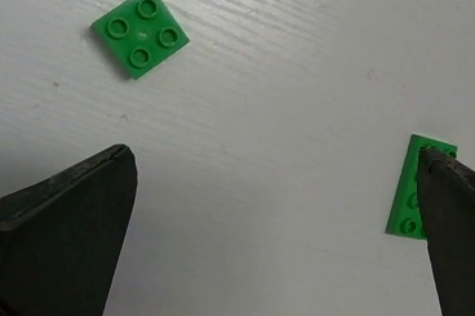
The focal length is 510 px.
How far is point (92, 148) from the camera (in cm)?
24.5
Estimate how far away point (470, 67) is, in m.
0.34
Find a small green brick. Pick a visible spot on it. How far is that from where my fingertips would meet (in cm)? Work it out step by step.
Where the fingertips would meet: at (274, 158), depth ≈ 14.9 cm
Small green brick: at (140, 31), depth ≈ 22.9 cm
Forward = object depth - fingertip depth = 22.9 - 14.9 = 8.0 cm
Right of the fingertips ≈ -6.4 cm
Down from the fingertips ≈ -4.8 cm
Straight-line distance = √(forward² + right² + down²) = √(8.0² + (-6.4)² + (-4.8)²) = 11.3 cm
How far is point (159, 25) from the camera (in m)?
0.23
